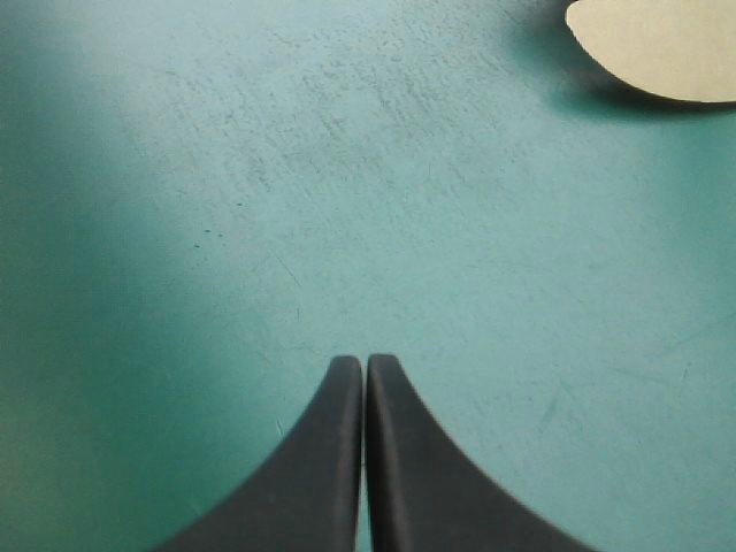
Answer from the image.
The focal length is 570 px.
The distance between the camera and the point at (23, 90) comes out to 19.6 inches.
The distance between the camera and the point at (358, 142) comes out to 17.3 inches.
The distance between the camera and the point at (589, 475) comes out to 11.5 inches.
The distance between the camera and the point at (478, 245) comes out to 14.8 inches.
The distance between the camera and the point at (462, 139) comes out to 17.1 inches.
The distance between the camera and the point at (638, 170) comes out to 16.0 inches.
The estimated depth of the point at (520, 441) from the camera is 11.9 inches.
